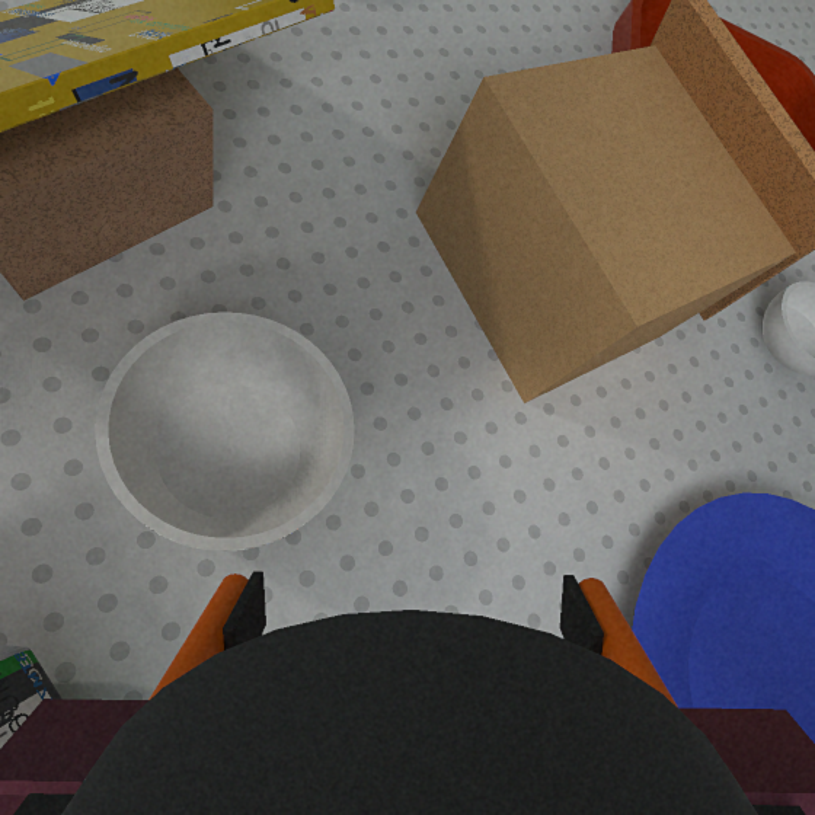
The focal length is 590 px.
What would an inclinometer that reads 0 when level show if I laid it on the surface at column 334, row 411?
83°
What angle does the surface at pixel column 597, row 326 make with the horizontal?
90°
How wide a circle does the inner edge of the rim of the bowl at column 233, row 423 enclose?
7 cm
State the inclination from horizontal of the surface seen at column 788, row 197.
67°
